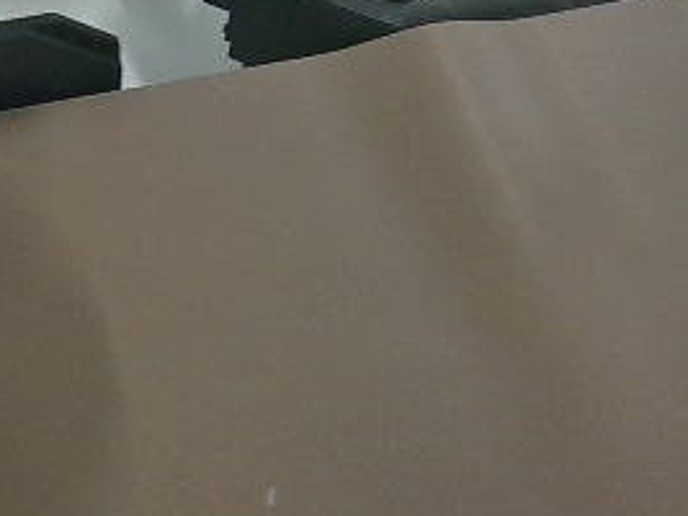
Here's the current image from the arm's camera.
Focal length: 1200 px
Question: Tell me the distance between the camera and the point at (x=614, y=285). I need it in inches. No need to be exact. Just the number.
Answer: 23

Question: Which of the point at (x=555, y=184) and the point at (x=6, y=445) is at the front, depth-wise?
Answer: point at (x=6, y=445)

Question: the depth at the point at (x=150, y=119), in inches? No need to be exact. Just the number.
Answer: 22

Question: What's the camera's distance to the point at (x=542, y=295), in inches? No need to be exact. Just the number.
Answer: 23

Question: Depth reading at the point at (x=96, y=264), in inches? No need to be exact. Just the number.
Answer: 21

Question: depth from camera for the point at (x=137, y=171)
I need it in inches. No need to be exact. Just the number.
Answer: 22

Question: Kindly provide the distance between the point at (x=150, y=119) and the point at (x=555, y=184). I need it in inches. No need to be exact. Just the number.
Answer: 8

